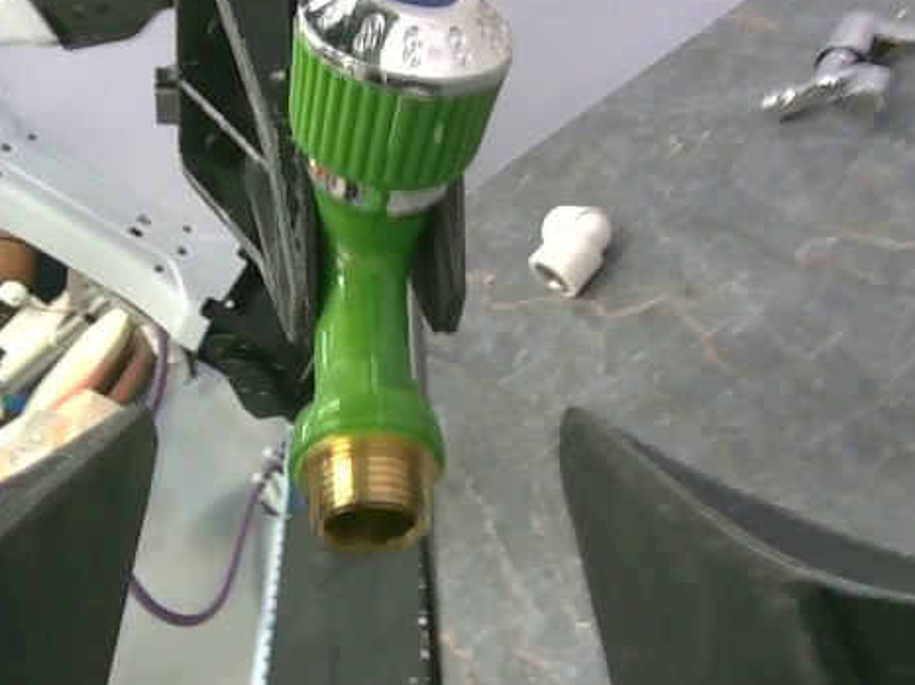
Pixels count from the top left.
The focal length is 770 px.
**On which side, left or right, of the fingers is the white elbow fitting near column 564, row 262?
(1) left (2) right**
2

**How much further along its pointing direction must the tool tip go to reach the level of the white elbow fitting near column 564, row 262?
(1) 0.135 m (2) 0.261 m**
2

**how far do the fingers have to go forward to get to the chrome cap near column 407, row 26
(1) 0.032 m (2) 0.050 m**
1

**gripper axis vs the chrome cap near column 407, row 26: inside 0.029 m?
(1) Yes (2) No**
2

